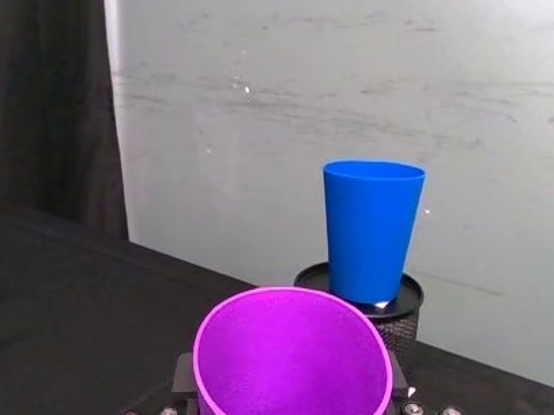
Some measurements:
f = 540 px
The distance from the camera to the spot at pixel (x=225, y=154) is 93.9 centimeters.
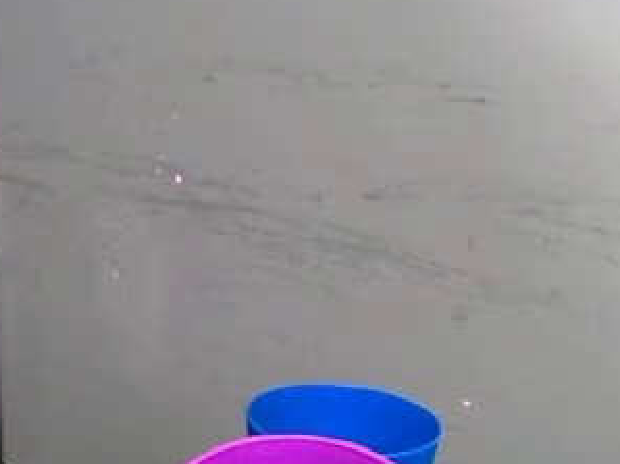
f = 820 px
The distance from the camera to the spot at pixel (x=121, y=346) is 88.4 centimeters.
